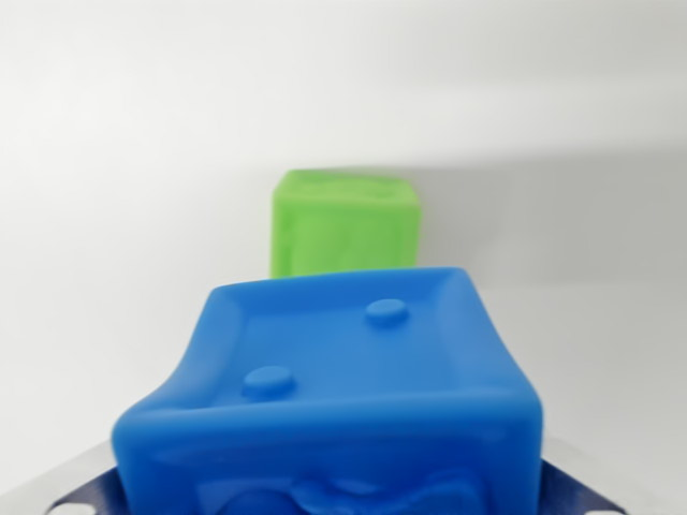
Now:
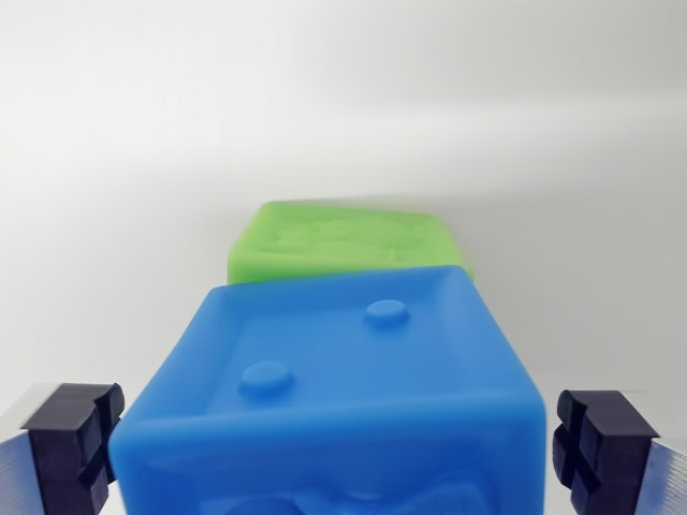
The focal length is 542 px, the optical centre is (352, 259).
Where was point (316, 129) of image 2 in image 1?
[323, 121]
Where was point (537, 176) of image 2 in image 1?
[471, 153]
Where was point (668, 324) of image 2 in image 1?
[564, 256]
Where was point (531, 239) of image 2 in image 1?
[469, 197]
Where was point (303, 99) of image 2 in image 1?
[315, 101]
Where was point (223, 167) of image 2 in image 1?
[261, 147]
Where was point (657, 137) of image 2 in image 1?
[550, 127]
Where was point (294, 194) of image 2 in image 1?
[308, 165]
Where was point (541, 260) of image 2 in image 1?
[476, 211]
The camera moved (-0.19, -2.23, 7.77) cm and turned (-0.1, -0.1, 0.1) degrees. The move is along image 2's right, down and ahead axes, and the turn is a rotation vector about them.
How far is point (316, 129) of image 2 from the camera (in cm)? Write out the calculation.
Same point in image 1: (323, 121)
Lens distortion: small
With the camera's turn undone = (323, 121) rotated by (0.1, 0.1, -0.1) degrees = (324, 120)
Disparity in y = 120 - 129 = -9 px, too small to triangulate
Depth by eye ~ 15.5 cm
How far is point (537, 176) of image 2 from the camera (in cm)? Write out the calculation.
Same point in image 1: (471, 153)
Lens distortion: small
With the camera's turn undone = (471, 153) rotated by (0.1, 0.1, -0.1) degrees = (472, 152)
Disparity in x = 472 - 537 = -65 px
Pixels from centre = 472 - 352 = 120 px
Depth = (focal length * move right - pixels from centre * move ahead) / disparity = (542 * (-0.19) - 120 * 7.77) / (-65) = (-102.98 - 932.4) / (-65) = -1035.38 / (-65) = 15.9 cm
